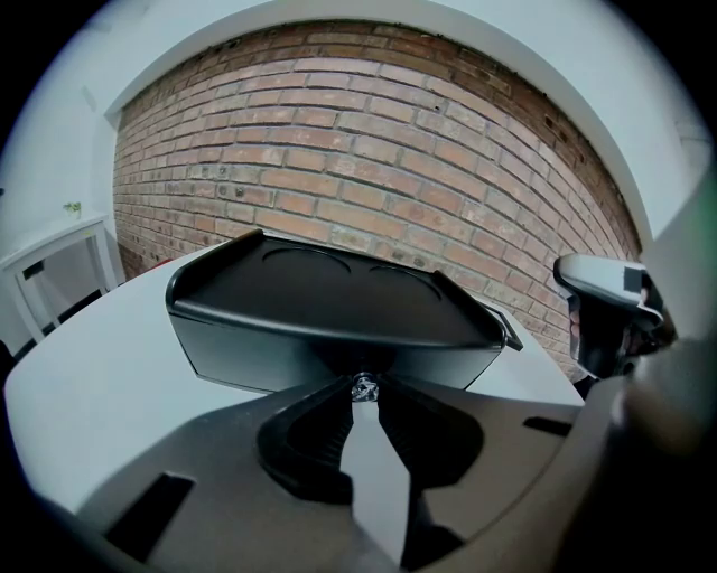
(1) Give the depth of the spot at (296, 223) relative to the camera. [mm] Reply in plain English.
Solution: The camera is separated from the spot at (296, 223) by 432mm.
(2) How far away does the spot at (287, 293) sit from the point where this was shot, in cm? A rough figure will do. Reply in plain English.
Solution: Looking through the camera, the spot at (287, 293) is about 12cm away.
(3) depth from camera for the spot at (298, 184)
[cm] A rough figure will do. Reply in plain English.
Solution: From the viewpoint of this photo, the spot at (298, 184) is 39cm away.
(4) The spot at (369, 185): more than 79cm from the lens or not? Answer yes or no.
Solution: no
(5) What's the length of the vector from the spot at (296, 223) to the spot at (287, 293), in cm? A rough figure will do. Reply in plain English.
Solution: A straight line from the spot at (296, 223) to the spot at (287, 293) would be 39cm long.
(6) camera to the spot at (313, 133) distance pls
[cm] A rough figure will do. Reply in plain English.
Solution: From the lens, the spot at (313, 133) is about 33cm away.
